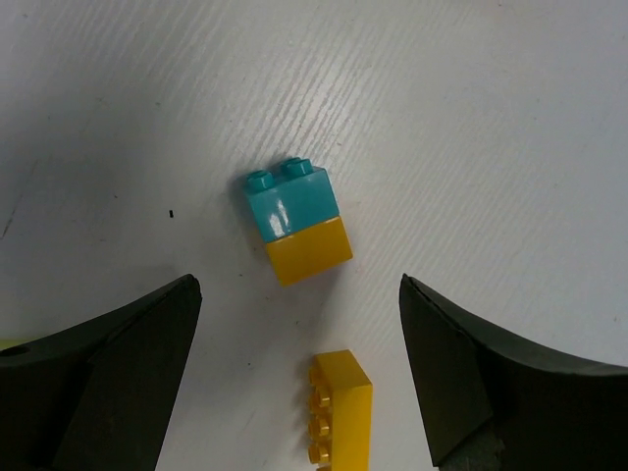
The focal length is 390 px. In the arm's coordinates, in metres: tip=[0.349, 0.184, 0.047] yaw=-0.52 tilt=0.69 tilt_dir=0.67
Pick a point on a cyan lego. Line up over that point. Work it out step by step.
Cyan lego: at (290, 200)
Spot straight below the gripper: (295, 280)
Error right in the image ≈ -0.002 m
Error up in the image ≈ 0.032 m
Image right, in the arm's axes = (cos(yaw), sin(yaw)) = (cos(-0.52), sin(-0.52)) = (0.868, -0.497)
Image up, in the arm's axes = (-sin(yaw), cos(yaw)) = (0.497, 0.868)
Move = error right × image right + error up × image up = -0.002 × (0.868, -0.497) + 0.032 × (0.497, 0.868) = (0.014, 0.029) m
Goal = tip + move = (0.349, 0.184) + (0.014, 0.029) = (0.363, 0.213) m
Length of the move = √(0.014² + 0.029²) = 0.032 m
Already lined up (within 0.02 m)? 0.032 ≥ 0.02, so no
